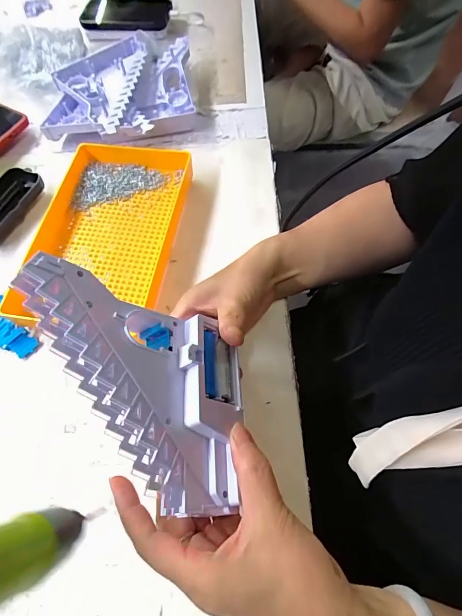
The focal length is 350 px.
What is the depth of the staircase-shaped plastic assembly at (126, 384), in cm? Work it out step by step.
Endpoints: (45, 253), (218, 516)
Actual size ≈ 22.6 cm
Size in the image = √((218 - 45)² + (516 - 253)²) = 315 px
Distance = focal length × actual size / size in the image = 350 × 22.6 / 315 = 25.1 cm
